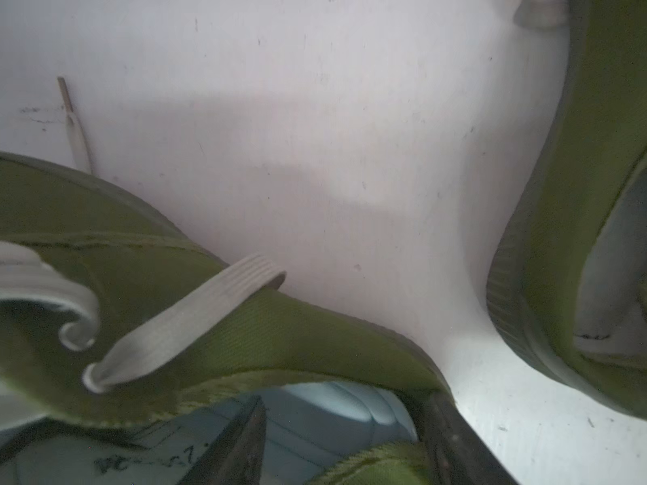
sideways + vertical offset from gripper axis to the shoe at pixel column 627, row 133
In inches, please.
Right by 3.5 inches, then up by 3.2 inches.
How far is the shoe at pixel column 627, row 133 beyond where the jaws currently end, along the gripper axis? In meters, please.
0.028 meters.
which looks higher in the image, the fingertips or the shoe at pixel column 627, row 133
The shoe at pixel column 627, row 133.
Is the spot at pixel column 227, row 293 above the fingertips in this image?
Yes.
